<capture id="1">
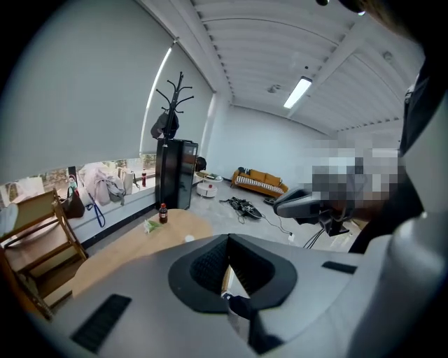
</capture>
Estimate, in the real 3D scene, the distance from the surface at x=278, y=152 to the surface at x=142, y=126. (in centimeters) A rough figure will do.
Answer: 357 cm
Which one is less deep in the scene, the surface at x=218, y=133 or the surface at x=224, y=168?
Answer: the surface at x=218, y=133
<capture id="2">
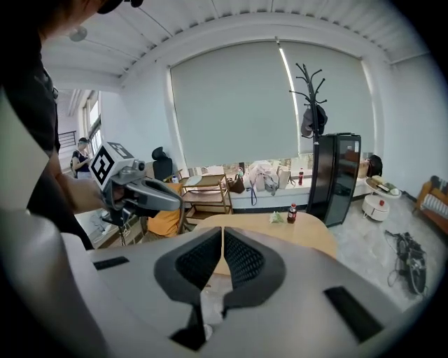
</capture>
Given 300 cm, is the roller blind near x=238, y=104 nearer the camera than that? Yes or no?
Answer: yes
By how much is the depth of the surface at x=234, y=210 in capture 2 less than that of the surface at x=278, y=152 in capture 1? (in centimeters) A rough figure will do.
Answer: 169 cm
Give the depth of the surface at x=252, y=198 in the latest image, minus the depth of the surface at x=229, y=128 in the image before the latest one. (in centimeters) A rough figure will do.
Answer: -200 cm
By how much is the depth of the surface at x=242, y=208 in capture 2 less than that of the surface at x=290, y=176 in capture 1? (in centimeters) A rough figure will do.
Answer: 178 cm
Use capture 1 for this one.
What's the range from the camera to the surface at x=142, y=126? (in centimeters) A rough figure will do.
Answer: 105 cm
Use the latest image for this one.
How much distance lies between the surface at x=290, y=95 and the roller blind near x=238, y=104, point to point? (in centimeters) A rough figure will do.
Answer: 72 cm
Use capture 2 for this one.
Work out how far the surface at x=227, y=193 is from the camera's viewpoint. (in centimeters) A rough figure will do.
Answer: 143 cm
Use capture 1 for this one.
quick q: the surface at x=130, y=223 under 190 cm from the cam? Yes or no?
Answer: yes
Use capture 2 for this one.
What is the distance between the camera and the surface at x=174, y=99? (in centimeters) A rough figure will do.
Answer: 138 cm
